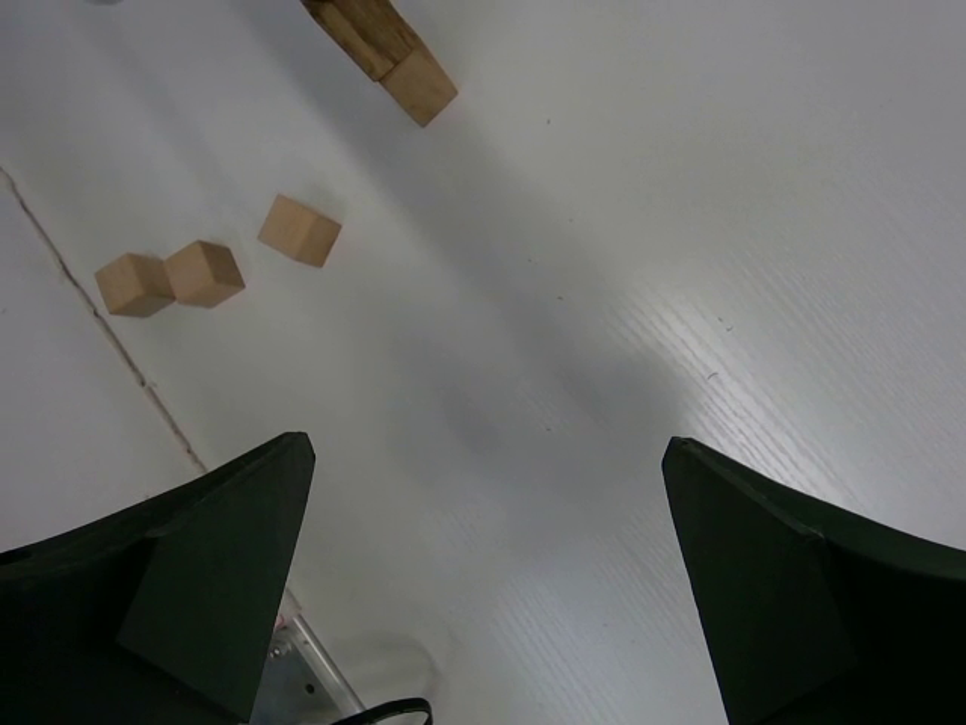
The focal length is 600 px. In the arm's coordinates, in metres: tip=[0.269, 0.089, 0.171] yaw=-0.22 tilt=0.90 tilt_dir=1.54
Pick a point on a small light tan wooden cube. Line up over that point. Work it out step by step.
Small light tan wooden cube: pixel (296, 230)
Spot straight below the gripper: (566, 416)
Error right in the image: about -0.150 m
Error up in the image: about 0.108 m
Image right, in the arm's axes = (cos(yaw), sin(yaw)) = (cos(-0.22), sin(-0.22)) = (0.976, -0.218)
Image up, in the arm's axes = (-sin(yaw), cos(yaw)) = (0.218, 0.976)
Move = error right * image right + error up * image up = -0.150 * (0.976, -0.218) + 0.108 * (0.218, 0.976) = (-0.123, 0.138) m
Target = tip + move = (0.269, 0.089) + (-0.123, 0.138) = (0.146, 0.227) m
Length of the move = sqrt((-0.123)^2 + 0.138^2) = 0.185 m
Already lined up (within 0.02 m)? 0.185 >= 0.02, so no
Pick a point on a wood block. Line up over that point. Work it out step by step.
Wood block: pixel (136, 287)
Spot straight below the gripper: (566, 416)
Error right in the image: about -0.264 m
Error up in the image: about 0.080 m
Image right, in the arm's axes = (cos(yaw), sin(yaw)) = (cos(-0.22), sin(-0.22)) = (0.976, -0.218)
Image up, in the arm's axes = (-sin(yaw), cos(yaw)) = (0.218, 0.976)
Move = error right * image right + error up * image up = -0.264 * (0.976, -0.218) + 0.080 * (0.218, 0.976) = (-0.240, 0.136) m
Target = tip + move = (0.269, 0.089) + (-0.240, 0.136) = (0.029, 0.225) m
Length of the move = sqrt((-0.240)^2 + 0.136^2) = 0.276 m
Already lined up (within 0.02 m)? 0.276 >= 0.02, so no
